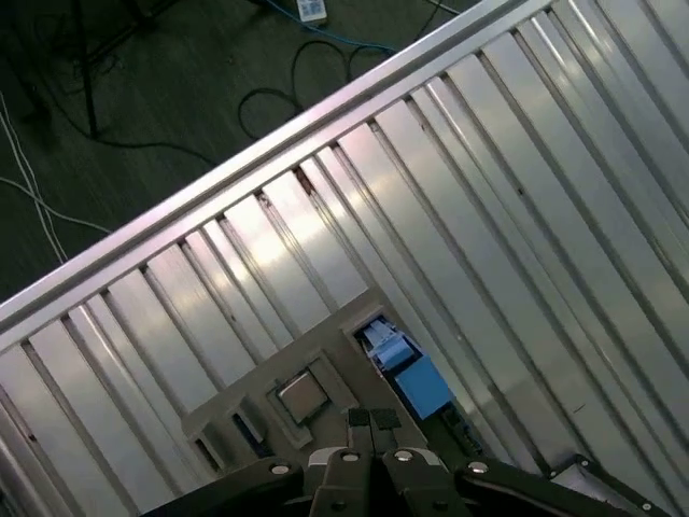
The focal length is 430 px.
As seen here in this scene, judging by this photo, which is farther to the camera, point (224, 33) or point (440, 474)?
point (224, 33)

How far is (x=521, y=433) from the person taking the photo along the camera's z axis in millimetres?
382

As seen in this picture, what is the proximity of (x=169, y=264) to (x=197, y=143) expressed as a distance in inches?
36.91

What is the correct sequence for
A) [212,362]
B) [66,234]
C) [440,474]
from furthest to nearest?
[66,234] > [212,362] > [440,474]

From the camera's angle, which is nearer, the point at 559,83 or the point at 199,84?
the point at 559,83

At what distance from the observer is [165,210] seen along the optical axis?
0.374m

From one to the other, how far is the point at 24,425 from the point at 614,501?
49.1 centimetres

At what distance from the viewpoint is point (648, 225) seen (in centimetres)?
39.2

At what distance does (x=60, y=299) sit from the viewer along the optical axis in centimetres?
36.8

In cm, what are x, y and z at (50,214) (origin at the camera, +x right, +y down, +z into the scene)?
(-82.0, -13.6, 118.8)

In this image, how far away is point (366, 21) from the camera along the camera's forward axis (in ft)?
4.082

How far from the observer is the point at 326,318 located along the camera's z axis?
1.213 ft

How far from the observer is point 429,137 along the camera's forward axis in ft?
1.289

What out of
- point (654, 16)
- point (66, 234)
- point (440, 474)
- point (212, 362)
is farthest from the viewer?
point (66, 234)

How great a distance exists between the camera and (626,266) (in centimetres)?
39.0

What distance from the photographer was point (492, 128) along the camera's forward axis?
0.390 m

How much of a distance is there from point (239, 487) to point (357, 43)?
133.5 centimetres

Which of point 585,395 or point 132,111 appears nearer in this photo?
point 585,395

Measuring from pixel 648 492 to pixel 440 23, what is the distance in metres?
1.264

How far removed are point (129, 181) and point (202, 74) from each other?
369mm

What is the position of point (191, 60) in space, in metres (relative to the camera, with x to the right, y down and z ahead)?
(-0.433, -0.581, 1.215)

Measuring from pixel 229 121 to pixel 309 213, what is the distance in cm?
95.4

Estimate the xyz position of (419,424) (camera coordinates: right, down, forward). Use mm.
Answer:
(40, 84, 222)
